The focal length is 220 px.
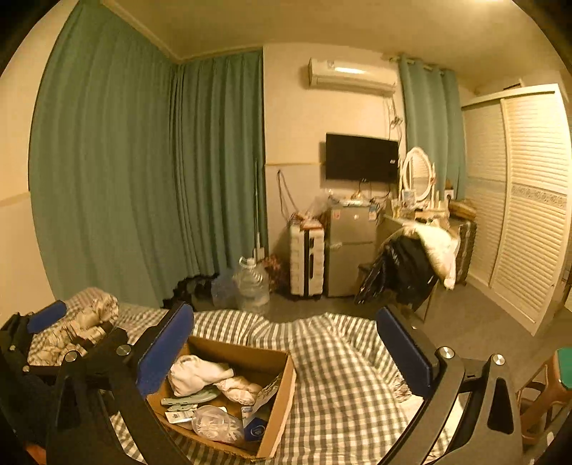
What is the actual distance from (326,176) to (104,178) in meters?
1.796

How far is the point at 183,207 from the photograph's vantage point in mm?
2064

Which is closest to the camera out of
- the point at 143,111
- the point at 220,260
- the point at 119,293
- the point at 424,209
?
the point at 119,293

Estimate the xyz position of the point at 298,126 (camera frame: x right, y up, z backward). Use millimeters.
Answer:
(121, 1062, -1880)

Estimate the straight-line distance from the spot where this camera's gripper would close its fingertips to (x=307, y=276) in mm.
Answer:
1706

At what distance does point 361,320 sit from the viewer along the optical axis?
0.566 metres

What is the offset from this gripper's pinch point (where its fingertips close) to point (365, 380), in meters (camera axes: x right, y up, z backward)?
(0.136, -0.206, -0.174)

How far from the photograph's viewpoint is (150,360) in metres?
0.064

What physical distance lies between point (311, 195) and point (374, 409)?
190.3cm

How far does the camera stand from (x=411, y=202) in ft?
6.048

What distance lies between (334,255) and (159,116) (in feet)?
6.646

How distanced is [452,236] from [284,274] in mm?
1394

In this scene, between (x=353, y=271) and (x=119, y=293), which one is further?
(x=353, y=271)

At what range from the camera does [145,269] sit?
56.97 inches

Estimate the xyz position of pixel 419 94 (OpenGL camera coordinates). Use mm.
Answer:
(1408, 1516, -1617)

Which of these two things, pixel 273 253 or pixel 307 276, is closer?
pixel 307 276

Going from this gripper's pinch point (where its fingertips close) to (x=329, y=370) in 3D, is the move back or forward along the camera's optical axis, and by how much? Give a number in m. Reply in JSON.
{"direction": "forward", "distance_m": 0.210}

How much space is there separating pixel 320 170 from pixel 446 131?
1.514 meters

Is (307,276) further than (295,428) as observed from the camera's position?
Yes

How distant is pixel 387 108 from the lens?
177.5cm

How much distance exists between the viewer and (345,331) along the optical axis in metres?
0.545

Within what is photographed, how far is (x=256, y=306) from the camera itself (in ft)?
5.437

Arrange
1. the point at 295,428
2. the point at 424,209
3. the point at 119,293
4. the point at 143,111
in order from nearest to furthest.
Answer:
the point at 295,428 < the point at 119,293 < the point at 143,111 < the point at 424,209

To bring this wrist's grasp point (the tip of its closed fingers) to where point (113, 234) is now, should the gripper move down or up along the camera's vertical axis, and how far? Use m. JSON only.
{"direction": "up", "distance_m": 0.066}

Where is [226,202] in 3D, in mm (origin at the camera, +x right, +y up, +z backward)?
(-576, 363, -2083)

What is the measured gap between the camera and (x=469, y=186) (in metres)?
1.777

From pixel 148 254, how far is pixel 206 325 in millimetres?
1353
